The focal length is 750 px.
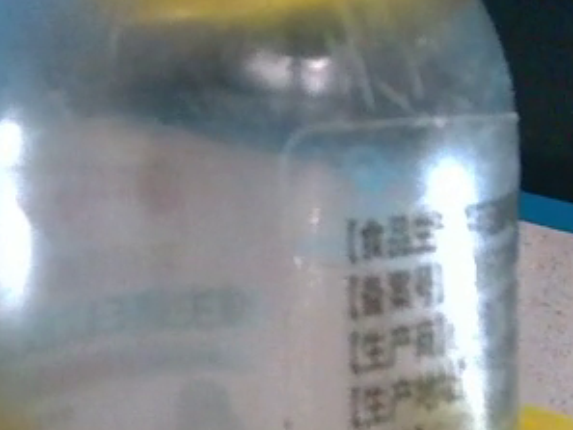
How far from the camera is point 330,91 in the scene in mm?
46

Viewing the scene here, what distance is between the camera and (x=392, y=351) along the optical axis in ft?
0.15

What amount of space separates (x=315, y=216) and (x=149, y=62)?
0.01 m

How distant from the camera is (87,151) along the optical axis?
0.04 m

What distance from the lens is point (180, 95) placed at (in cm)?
4.3

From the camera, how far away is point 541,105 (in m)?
0.64

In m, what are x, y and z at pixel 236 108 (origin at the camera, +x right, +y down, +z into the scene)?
(-0.003, -0.006, 0.044)

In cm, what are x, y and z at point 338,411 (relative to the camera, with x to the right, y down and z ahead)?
(0.3, 1.2, 4.6)

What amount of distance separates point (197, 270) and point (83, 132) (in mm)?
10

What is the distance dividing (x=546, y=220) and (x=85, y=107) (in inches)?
25.06

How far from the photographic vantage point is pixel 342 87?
46mm

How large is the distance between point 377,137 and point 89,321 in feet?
0.07

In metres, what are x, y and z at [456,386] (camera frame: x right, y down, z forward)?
(0.010, 0.011, 0.050)

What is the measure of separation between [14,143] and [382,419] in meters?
0.03

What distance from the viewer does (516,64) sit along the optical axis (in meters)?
0.63

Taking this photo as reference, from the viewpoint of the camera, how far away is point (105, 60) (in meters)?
0.04

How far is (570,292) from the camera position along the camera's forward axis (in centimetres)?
54.6
